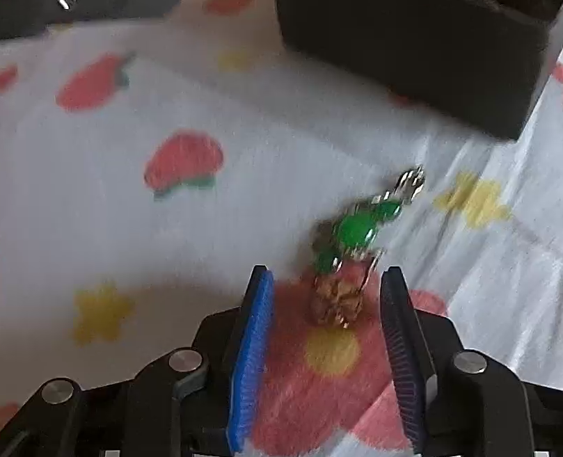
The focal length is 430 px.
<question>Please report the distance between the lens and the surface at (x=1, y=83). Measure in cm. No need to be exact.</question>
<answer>About 24 centimeters</answer>
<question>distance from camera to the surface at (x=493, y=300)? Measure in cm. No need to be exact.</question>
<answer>About 12 centimeters</answer>
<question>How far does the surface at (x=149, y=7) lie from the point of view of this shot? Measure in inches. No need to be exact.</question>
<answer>About 5 inches</answer>
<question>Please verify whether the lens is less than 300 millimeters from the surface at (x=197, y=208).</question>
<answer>Yes</answer>
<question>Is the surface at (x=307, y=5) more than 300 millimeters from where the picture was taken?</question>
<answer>No</answer>
